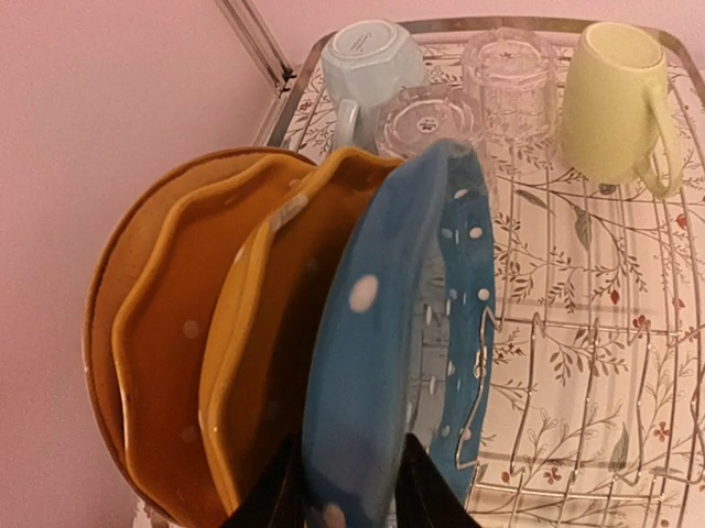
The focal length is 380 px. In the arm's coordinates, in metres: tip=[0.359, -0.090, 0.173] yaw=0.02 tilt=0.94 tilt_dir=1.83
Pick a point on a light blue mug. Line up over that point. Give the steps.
Light blue mug: at (372, 59)
Spot straight below the gripper: (350, 448)
Gap right in the image ~ 0.003 m
Gap up in the image ~ 0.217 m
Image right, in the arm's axes = (cos(yaw), sin(yaw)) = (cos(0.02), sin(0.02)) = (1.000, 0.020)
Image up, in the arm's axes = (-sin(yaw), cos(yaw)) = (-0.020, 1.000)
Move = gap right * image right + gap up * image up = 0.003 * (1.000, 0.020) + 0.217 * (-0.020, 1.000) = (-0.001, 0.217) m
New position = tip + move = (0.359, -0.090) + (-0.001, 0.217) = (0.358, 0.127) m
Length of the move = sqrt((-0.001)**2 + 0.217**2) = 0.217 m
Lined up before moving (within 0.02 m)? 0.217 >= 0.02, so no
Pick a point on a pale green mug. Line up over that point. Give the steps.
Pale green mug: at (615, 109)
Spot straight below the gripper: (350, 448)
Gap right in the image ~ 0.153 m
Gap up in the image ~ 0.172 m
Image right, in the arm's axes = (cos(yaw), sin(yaw)) = (cos(0.02), sin(0.02)) = (1.000, 0.020)
Image up, in the arm's axes = (-sin(yaw), cos(yaw)) = (-0.020, 1.000)
Move = gap right * image right + gap up * image up = 0.153 * (1.000, 0.020) + 0.172 * (-0.020, 1.000) = (0.150, 0.175) m
New position = tip + move = (0.359, -0.090) + (0.150, 0.175) = (0.509, 0.085) m
Length of the move = sqrt(0.150**2 + 0.175**2) = 0.230 m
Lined up before moving (within 0.02 m)? 0.230 >= 0.02, so no
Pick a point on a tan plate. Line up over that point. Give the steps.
Tan plate: at (278, 283)
Spot straight below the gripper: (350, 448)
Gap right in the image ~ -0.016 m
Gap up in the image ~ 0.045 m
Image right, in the arm's axes = (cos(yaw), sin(yaw)) = (cos(0.02), sin(0.02)) = (1.000, 0.020)
Image up, in the arm's axes = (-sin(yaw), cos(yaw)) = (-0.020, 1.000)
Move = gap right * image right + gap up * image up = -0.016 * (1.000, 0.020) + 0.045 * (-0.020, 1.000) = (-0.017, 0.045) m
New position = tip + move = (0.359, -0.090) + (-0.017, 0.045) = (0.342, -0.045) m
Length of the move = sqrt((-0.017)**2 + 0.045**2) = 0.048 m
Lined up before moving (within 0.02 m)? 0.048 >= 0.02, so no
